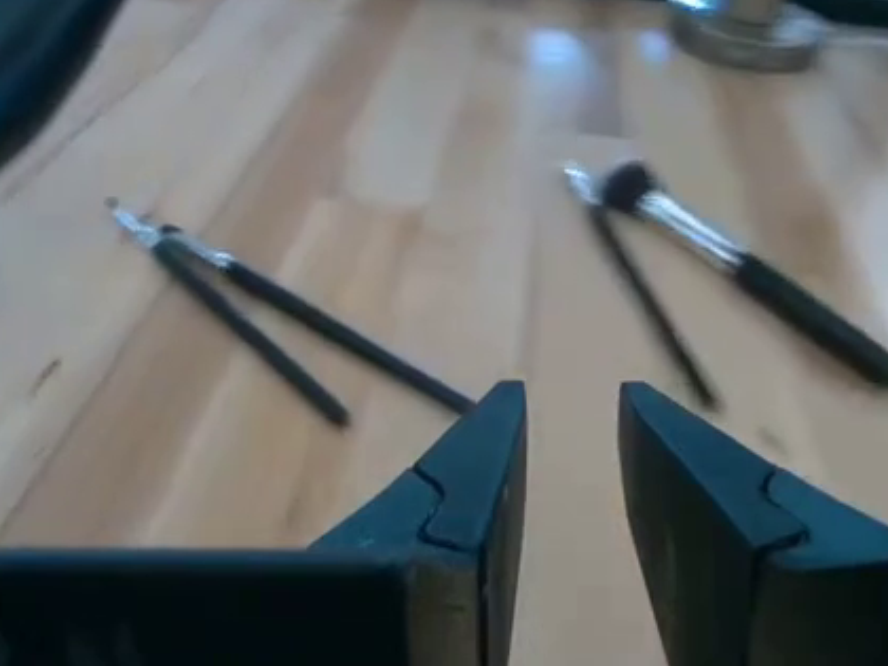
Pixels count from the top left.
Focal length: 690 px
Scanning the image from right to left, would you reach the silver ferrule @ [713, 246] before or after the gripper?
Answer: before
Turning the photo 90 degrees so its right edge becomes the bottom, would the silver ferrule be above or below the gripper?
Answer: below
